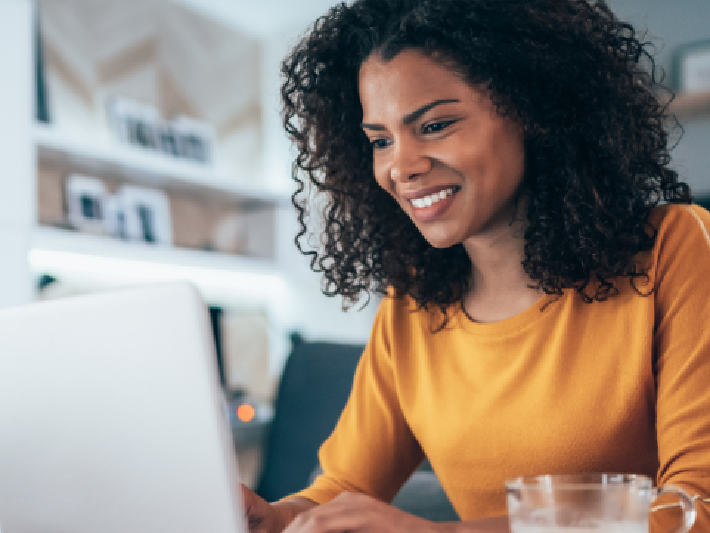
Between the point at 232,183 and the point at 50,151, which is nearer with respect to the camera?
the point at 50,151

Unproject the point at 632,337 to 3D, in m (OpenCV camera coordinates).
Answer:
(0.31, 0.08, 1.00)

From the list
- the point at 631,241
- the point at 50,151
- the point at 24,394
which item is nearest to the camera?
the point at 24,394

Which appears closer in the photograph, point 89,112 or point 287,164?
point 89,112

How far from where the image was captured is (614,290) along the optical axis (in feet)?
3.38

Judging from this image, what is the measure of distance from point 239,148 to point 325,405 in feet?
8.28

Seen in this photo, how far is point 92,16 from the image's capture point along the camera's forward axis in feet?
12.5

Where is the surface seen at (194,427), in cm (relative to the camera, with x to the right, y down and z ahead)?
(-11, 11, 58)

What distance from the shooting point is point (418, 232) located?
1.28 metres

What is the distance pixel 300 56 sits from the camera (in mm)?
1295

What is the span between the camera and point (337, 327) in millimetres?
4563

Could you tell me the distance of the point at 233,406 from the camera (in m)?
3.75

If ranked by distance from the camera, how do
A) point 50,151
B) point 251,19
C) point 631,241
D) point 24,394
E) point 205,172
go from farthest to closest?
point 251,19, point 205,172, point 50,151, point 631,241, point 24,394

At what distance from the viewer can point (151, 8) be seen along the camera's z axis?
412cm

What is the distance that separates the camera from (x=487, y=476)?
1090mm

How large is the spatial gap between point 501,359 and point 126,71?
3.28 m

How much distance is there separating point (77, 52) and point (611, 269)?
322 cm

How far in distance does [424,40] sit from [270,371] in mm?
3585

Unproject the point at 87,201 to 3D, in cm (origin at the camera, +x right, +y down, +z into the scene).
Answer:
(-111, -27, 360)

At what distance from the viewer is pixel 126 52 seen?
398 cm

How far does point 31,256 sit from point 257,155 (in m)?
1.69

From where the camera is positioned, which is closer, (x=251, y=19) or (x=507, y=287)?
(x=507, y=287)

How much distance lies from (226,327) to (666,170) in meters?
3.36
